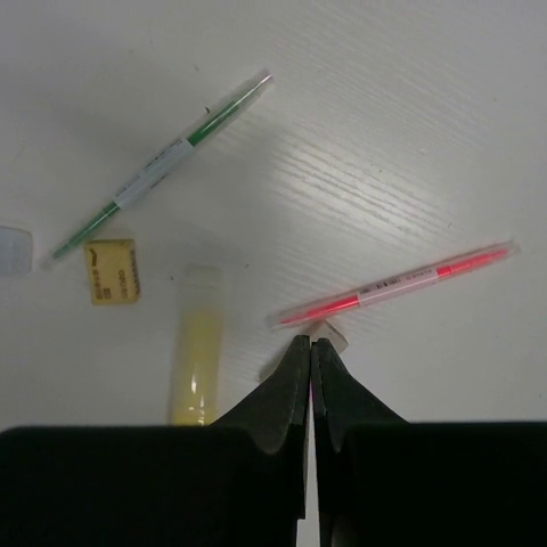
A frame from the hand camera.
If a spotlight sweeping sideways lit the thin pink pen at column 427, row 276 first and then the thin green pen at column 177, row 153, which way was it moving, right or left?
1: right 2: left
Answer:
2
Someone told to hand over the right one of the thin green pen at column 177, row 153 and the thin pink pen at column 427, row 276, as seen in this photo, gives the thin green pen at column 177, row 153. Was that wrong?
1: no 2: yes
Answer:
2
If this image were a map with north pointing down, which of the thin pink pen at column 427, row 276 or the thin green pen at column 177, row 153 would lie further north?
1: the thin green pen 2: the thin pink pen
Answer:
2
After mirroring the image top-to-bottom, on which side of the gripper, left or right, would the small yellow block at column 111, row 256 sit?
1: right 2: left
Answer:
2
